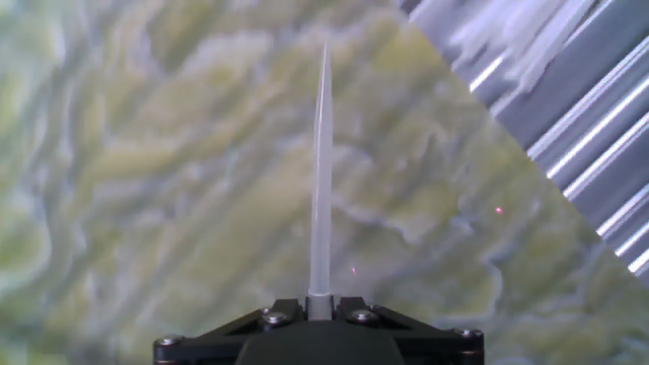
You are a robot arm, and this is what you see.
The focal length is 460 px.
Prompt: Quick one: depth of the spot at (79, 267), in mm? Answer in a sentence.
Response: From the lens, the spot at (79, 267) is about 296 millimetres away.

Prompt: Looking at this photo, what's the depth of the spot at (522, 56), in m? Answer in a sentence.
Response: Looking through the camera, the spot at (522, 56) is about 0.285 metres away.

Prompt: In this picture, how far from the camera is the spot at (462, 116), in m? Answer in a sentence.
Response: The spot at (462, 116) sits 0.291 metres from the camera.

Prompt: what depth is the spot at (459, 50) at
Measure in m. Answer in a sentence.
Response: The camera sees the spot at (459, 50) at a depth of 0.282 metres.

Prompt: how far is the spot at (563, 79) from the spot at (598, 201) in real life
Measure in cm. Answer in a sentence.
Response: The distance separating the spot at (598, 201) and the spot at (563, 79) is roughly 8.7 centimetres.

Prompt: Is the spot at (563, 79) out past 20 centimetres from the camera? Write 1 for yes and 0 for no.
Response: 1

